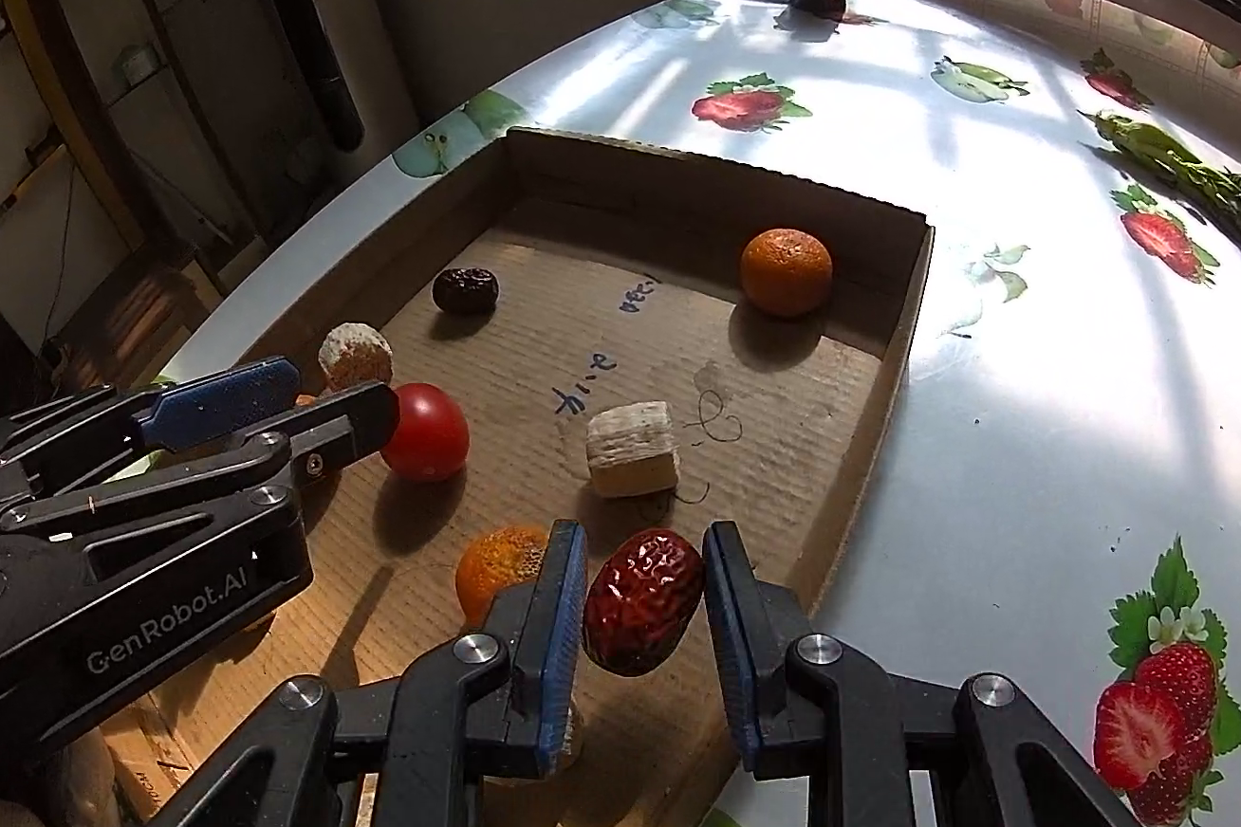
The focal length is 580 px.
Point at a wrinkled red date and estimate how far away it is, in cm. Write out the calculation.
Location: (644, 597)
Edge pixels: (594, 578), (687, 625)
Size in the image = √((687 - 594)² + (625 - 578)²) = 104 px
Real size ≈ 2.0 cm
Distance = focal length × real size / size in the image = 580 × 2.0 / 104 = 11.2 cm
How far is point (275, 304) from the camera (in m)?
0.241
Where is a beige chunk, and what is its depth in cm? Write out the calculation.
Location: (634, 448)
Edge pixels: (624, 406), (639, 495)
Size in the image = √((639 - 624)² + (495 - 406)²) = 90 px
Real size ≈ 2.5 cm
Distance = focal length × real size / size in the image = 580 × 2.5 / 90 = 16.1 cm
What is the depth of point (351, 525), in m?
0.174
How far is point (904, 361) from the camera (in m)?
0.148
